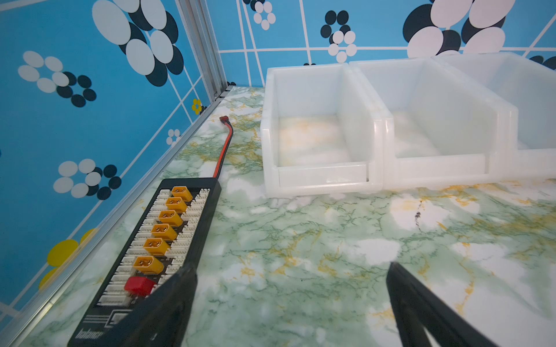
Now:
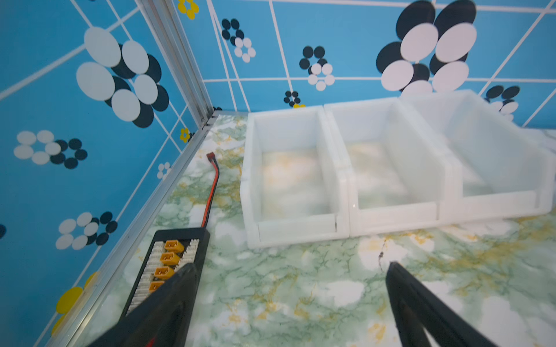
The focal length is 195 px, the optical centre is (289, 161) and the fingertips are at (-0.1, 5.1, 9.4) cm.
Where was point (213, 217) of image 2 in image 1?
[225, 173]
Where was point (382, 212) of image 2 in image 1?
[422, 162]
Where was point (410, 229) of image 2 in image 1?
[454, 184]
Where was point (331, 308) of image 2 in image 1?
[362, 267]
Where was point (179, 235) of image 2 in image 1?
[188, 184]
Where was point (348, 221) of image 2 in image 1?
[382, 171]
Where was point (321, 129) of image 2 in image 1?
[347, 82]
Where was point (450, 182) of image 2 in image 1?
[504, 129]
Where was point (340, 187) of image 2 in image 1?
[374, 130]
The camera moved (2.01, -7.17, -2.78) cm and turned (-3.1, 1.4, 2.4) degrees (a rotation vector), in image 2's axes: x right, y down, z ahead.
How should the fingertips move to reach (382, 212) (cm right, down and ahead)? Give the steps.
In image 1: (422, 162)
Lens distortion: small
Corrected for the turn = (422, 162) rotated by (3.1, -1.4, -2.4) degrees = (415, 146)
Parallax in y = 146 - 212 = -66 px
Pixels from centre = 146 - 161 = -15 px
Depth = (focal length * move down - pixels from centre * move ahead) / parallax = (195 * (-7.17) - (-15) * (-2.78)) / (-66) = (-1398.15 - 41.7) / (-66) = -1439.85 / (-66) = 21.8 cm
Right of the camera: about 10.3 cm
Down from the camera: about 5.3 cm
From the fingertips = (right, down, depth) - fingertips = (10.3, 5.3, 21.8) - (-0.1, 5.1, 9.4) = (10.4, 0.2, 12.4) cm
Between the fingers? no
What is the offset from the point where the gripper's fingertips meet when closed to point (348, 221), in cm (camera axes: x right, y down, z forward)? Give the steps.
In image 1: (382, 171)
Lens distortion: small
Corrected for the turn = (382, 171) rotated by (3.1, -1.4, -2.4) degrees = (376, 157)
Parallax in y = 157 - 221 = -64 px
Pixels from centre = 157 - 161 = -4 px
Depth = (focal length * move down - pixels from centre * move ahead) / parallax = (195 * (-7.17) - (-4) * (-2.78)) / (-64) = (-1398.15 - 11.12) / (-64) = -1409.27 / (-64) = 22.0 cm
Right of the camera: about 6.6 cm
Down from the camera: about 6.4 cm
From the fingertips = (right, down, depth) - fingertips = (6.6, 6.4, 22.0) - (-0.1, 5.1, 9.4) = (6.7, 1.3, 12.6) cm
Between the fingers? no
